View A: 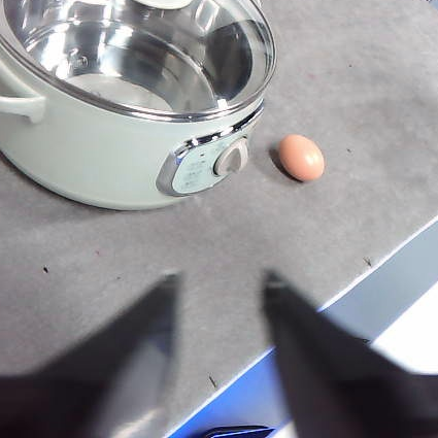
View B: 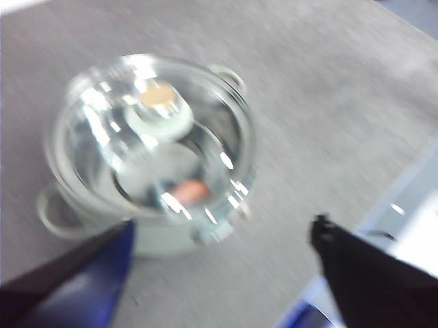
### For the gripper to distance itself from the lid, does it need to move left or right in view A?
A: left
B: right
B

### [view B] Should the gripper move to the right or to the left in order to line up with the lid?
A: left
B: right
A

